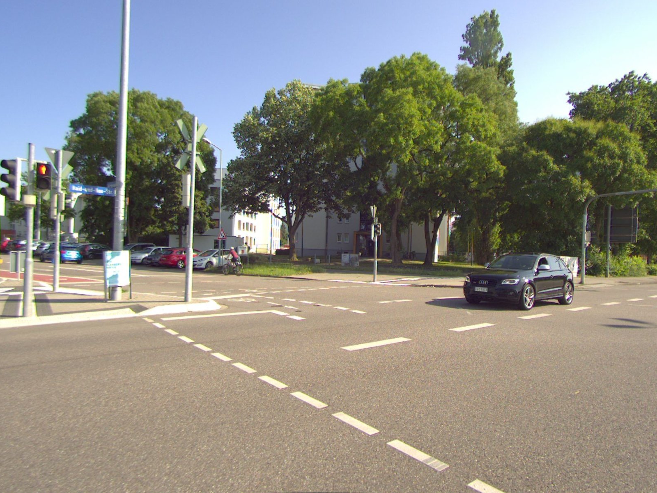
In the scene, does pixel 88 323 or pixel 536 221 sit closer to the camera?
pixel 88 323

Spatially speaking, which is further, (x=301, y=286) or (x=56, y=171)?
(x=301, y=286)

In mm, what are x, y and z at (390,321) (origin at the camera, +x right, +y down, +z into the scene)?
(1341, 1563, 8727)

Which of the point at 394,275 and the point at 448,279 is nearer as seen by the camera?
the point at 448,279

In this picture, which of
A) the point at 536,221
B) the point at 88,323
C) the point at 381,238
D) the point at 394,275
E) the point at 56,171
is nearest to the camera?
the point at 88,323

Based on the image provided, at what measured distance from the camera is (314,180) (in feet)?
121

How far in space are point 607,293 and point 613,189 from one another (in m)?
13.9

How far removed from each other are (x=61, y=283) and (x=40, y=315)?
8.09 m

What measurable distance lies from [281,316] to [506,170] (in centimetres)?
2608

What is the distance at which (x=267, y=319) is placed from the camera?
861cm

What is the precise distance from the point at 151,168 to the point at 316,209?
24.4 meters

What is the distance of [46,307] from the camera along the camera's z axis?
9.01 meters

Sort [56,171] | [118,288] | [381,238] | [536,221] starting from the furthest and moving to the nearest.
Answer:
[381,238] > [536,221] > [56,171] > [118,288]

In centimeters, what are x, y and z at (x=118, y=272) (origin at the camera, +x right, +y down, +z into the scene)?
(-552, 67, 1052)

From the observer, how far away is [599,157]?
88.9ft

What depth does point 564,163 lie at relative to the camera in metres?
29.0

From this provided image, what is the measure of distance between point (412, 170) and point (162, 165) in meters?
36.6

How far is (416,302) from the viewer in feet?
40.4

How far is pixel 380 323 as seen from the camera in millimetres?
8546

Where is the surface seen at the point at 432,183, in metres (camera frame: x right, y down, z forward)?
(8.67, -5.06, 33.88)

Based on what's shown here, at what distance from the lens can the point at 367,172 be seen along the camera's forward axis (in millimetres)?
36381

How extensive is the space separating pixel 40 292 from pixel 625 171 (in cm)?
3300

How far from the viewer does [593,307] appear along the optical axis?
12243 mm
